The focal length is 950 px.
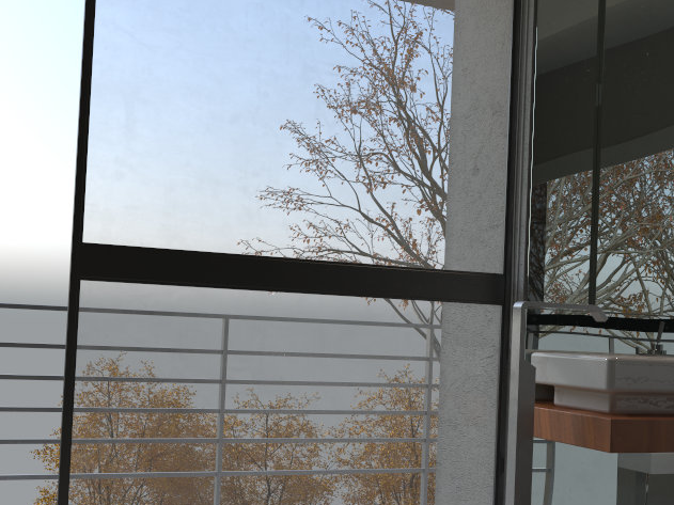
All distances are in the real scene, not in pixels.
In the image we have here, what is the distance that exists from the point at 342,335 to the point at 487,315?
2.51 metres

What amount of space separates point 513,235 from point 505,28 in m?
4.97

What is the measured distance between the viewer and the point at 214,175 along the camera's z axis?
4.90 meters

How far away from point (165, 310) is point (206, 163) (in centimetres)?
79

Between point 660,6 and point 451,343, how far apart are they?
4.34 meters

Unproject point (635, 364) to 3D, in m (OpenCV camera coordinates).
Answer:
(0.75, 0.28, 2.38)

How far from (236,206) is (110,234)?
66 cm

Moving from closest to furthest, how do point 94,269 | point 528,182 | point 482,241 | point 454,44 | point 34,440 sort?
point 94,269
point 528,182
point 34,440
point 482,241
point 454,44

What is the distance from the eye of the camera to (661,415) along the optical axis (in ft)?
7.99

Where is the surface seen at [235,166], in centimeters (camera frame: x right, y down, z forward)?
(-52, -44, 487)

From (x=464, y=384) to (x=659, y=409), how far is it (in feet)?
13.5

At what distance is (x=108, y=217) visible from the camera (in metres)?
4.86

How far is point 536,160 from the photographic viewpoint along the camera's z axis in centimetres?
278

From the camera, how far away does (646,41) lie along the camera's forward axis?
9.62ft

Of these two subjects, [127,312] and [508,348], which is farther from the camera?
[127,312]

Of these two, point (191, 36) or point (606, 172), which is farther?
point (191, 36)

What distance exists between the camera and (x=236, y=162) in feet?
15.9

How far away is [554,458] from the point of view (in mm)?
2568

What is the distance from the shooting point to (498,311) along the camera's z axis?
21.8ft

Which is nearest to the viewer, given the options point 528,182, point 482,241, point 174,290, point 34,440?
point 528,182

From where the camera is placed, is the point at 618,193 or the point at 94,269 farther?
the point at 618,193

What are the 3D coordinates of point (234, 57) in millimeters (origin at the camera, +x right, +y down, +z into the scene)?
(-535, -1018, 5007)

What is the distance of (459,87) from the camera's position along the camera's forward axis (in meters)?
7.43
